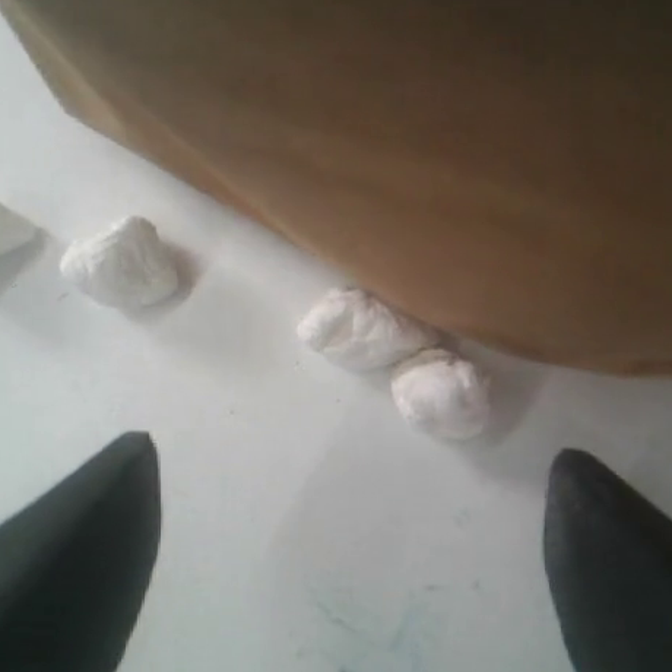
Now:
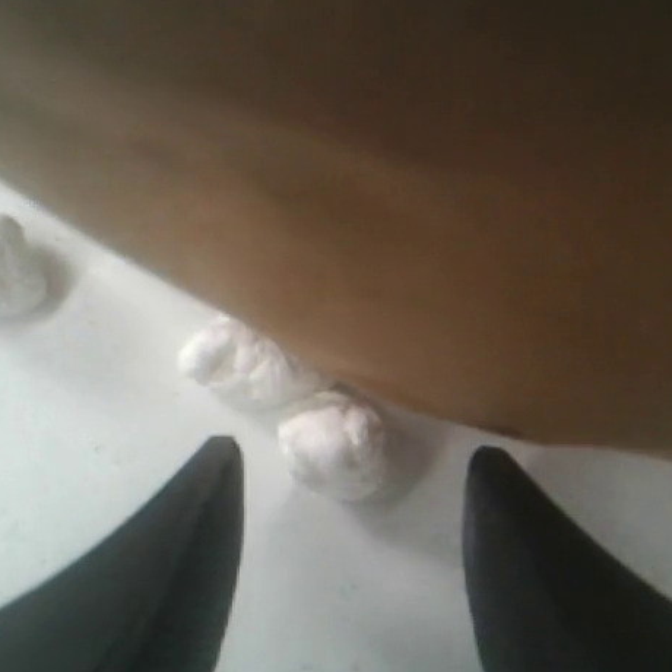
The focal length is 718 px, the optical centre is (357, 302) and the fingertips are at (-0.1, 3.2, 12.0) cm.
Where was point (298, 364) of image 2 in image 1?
[407, 325]
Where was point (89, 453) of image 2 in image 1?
[225, 416]
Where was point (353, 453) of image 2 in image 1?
[466, 395]
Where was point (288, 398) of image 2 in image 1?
[398, 356]
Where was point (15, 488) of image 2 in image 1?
[164, 449]
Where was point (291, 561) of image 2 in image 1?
[412, 495]
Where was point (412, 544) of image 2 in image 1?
[518, 474]
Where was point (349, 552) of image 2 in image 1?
[464, 484]
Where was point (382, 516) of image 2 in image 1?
[490, 450]
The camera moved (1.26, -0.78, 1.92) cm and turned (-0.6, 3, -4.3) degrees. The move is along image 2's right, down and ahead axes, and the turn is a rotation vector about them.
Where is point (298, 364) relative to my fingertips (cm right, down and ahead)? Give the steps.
In image 1: (407, 325)
Lens distortion: small
With the camera's turn undone = (407, 325) rotated by (0.6, -3, 4.3) degrees = (368, 320)
Parallax in x = 368 - 298 = 70 px
Pixels from centre = 368 - 357 = 11 px
Depth = (focal length * move right - pixels from centre * move ahead) / parallax = (718 * 1.26 - 11 * 1.92) / 70 = (904.68 - 21.12) / 70 = 883.56 / 70 = 12.6 cm
Right of the camera = (x - centre x) * depth / focal length = (298 - 357) * 12.6 / 718 = -1.0 cm
Down from the camera = (y - centre y) * depth / focal length = (364 - 302) * 12.6 / 718 = 1.1 cm
Offset = (right, down, depth) - fingertips = (-1.0, 1.1, 12.6) - (-0.1, 3.2, 12.0) = (-0.9, -2.1, 0.6) cm
Is that point where the fingertips would close? maybe
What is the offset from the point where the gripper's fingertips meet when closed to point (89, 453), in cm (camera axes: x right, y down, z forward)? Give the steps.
In image 1: (225, 416)
Lens distortion: small
With the camera's turn undone = (225, 416) rotated by (0.6, -3, 4.3) degrees = (178, 398)
Parallax in x = 178 - 89 = 89 px
Pixels from centre = 178 - 357 = -179 px
Depth = (focal length * move right - pixels from centre * move ahead) / parallax = (718 * 1.26 - (-179) * 1.92) / 89 = (904.68 - (-343.68)) / 89 = 1248.36 / 89 = 14.0 cm
Right of the camera = (x - centre x) * depth / focal length = (89 - 357) * 14.0 / 718 = -5.2 cm
Down from the camera = (y - centre y) * depth / focal length = (453 - 302) * 14.0 / 718 = 2.9 cm
Offset = (right, down, depth) - fingertips = (-5.2, 2.9, 14.0) - (-0.1, 3.2, 12.0) = (-5.1, -0.3, 2.0) cm
Is that point where the fingertips would close? no
